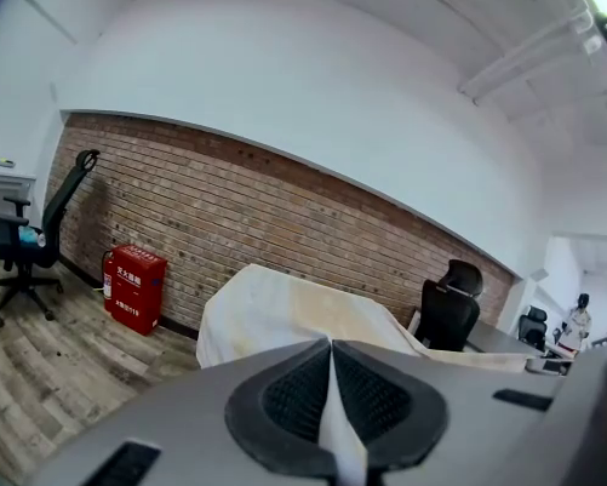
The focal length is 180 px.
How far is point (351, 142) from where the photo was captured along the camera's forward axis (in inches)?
40.96

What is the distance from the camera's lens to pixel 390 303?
4.251ft

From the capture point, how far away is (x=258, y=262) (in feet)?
3.952

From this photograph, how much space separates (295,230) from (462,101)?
1913 millimetres

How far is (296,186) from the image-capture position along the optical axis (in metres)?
1.180

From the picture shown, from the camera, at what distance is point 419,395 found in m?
0.044

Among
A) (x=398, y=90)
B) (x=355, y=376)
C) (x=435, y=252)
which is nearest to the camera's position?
(x=355, y=376)

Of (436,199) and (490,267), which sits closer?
(436,199)

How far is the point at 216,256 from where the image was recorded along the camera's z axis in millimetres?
1185

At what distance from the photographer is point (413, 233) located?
4.135 feet

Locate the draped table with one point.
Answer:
[288, 309]

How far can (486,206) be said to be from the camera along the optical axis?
114.6 centimetres

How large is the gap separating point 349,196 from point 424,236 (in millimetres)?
708

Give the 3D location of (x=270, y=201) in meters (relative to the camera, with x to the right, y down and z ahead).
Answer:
(-0.215, -0.267, 1.179)

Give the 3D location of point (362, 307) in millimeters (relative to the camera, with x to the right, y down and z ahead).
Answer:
(307, 340, 892)

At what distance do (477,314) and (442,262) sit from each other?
72.5 cm

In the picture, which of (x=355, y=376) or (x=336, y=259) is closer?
(x=355, y=376)

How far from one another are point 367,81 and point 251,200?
1.166 metres
